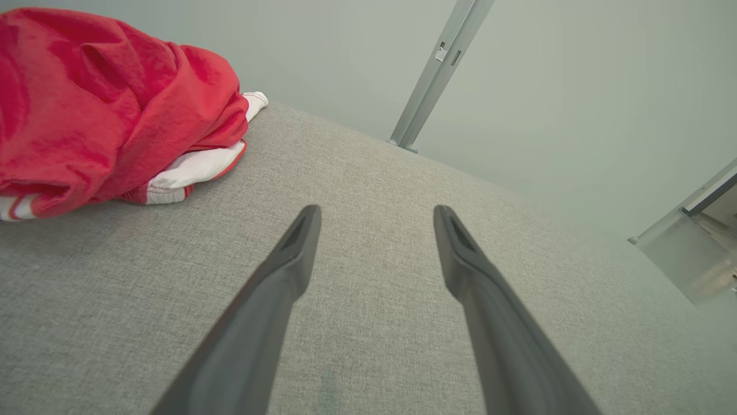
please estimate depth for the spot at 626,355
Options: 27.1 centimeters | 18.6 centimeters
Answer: 27.1 centimeters
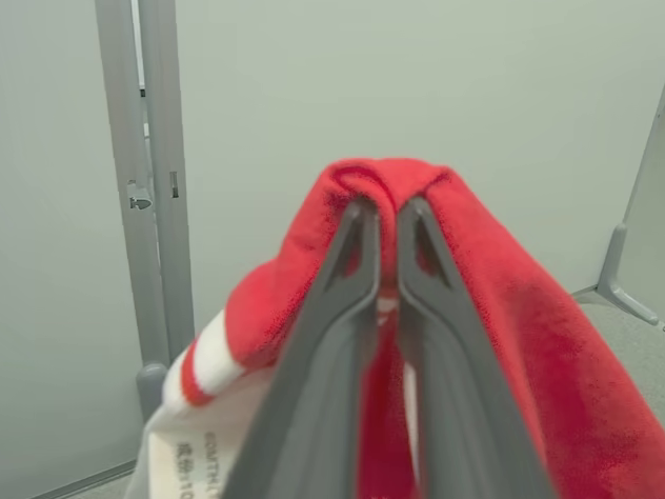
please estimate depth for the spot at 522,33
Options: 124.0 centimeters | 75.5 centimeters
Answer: 75.5 centimeters
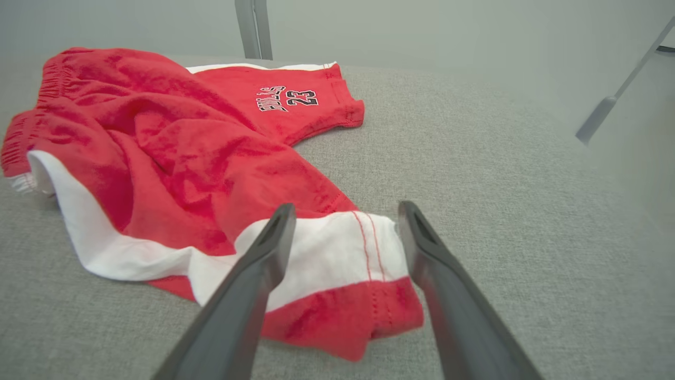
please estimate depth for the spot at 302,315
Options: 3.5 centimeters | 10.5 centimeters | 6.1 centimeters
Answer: 10.5 centimeters
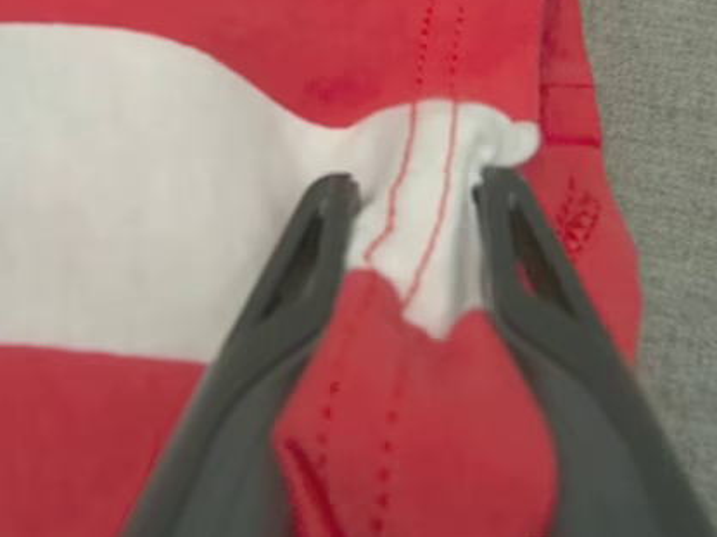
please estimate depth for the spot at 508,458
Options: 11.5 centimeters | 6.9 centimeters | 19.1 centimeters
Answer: 6.9 centimeters
